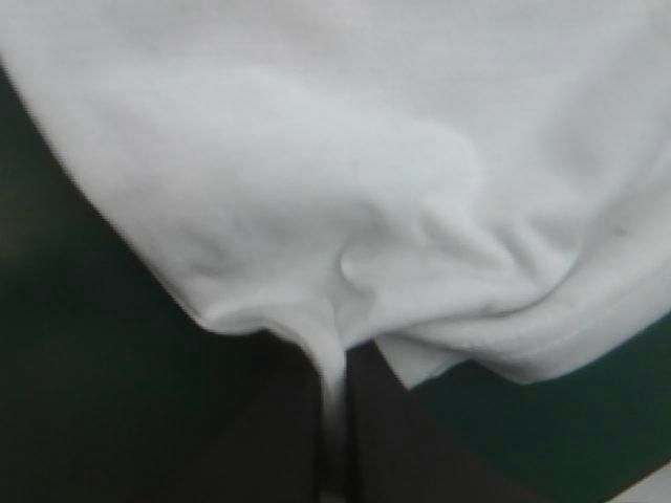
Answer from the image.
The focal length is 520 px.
Depth comparison of the spot at pixel [404, 481] and the spot at pixel [423, 106]: the farther is the spot at pixel [423, 106].
The spot at pixel [633, 260] is at a depth of 129 mm.
From where the picture was taken, the spot at pixel [583, 355] is about 134 mm away.
The distance between the lens and the spot at pixel [424, 101] is 111 mm.
In this image, the depth of the spot at pixel [53, 259] is roughly 106 mm.
The camera sees the spot at pixel [100, 246] at a depth of 107 mm.
The distance separating the spot at pixel [423, 106] and the spot at pixel [100, 246] is roughly 74 mm.
